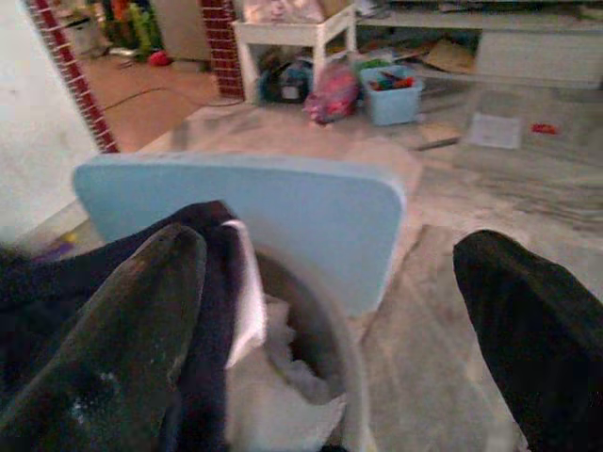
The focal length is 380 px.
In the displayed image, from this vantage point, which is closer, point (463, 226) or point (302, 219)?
point (302, 219)

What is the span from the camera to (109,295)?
0.07 metres

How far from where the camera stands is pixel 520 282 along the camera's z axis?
0.07m

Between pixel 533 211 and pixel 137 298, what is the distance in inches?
55.35

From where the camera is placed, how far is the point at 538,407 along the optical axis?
2.81 inches

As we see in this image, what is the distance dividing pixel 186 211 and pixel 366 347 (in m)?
0.76

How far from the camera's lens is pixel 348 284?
421 mm

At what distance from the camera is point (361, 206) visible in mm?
369

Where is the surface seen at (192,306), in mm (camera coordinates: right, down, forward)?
(-26, 20, 91)

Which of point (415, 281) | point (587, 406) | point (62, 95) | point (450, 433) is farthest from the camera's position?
point (62, 95)

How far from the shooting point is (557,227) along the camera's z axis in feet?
3.85

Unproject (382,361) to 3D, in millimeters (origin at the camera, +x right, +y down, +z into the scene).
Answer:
(192, 330, 901)

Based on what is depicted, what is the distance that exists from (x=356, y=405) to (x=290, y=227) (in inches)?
7.79

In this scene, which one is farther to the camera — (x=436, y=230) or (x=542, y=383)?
(x=436, y=230)

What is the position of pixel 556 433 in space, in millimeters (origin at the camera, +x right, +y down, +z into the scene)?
(45, 37, 67)

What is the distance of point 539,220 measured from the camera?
3.938 feet

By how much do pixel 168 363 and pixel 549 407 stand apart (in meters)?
0.07

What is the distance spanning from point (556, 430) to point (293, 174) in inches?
12.44

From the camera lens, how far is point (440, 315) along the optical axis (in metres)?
0.98

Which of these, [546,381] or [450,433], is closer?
[546,381]

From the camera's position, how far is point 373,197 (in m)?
0.36

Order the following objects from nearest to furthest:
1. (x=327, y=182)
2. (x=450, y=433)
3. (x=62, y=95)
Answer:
(x=327, y=182)
(x=450, y=433)
(x=62, y=95)

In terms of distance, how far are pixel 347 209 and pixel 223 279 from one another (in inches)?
6.32
